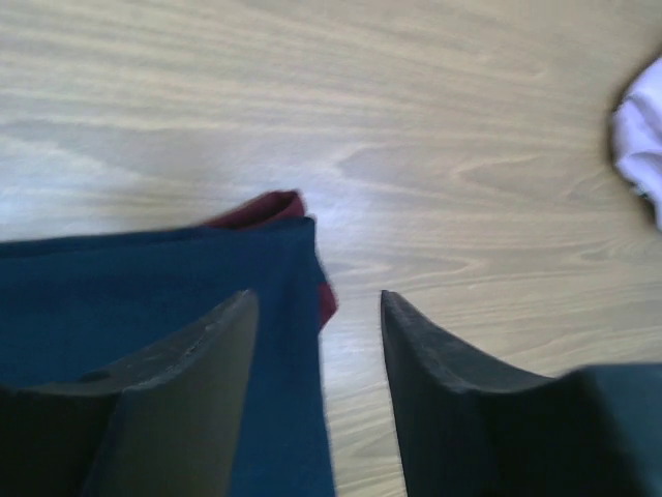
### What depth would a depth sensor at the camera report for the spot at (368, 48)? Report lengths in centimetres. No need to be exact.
28 cm

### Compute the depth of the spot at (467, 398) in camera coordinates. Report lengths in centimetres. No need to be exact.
6 cm

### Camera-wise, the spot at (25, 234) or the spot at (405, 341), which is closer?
the spot at (405, 341)

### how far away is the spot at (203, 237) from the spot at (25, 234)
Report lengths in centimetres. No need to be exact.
9 cm

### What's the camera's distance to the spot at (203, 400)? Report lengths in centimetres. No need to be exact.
9 cm

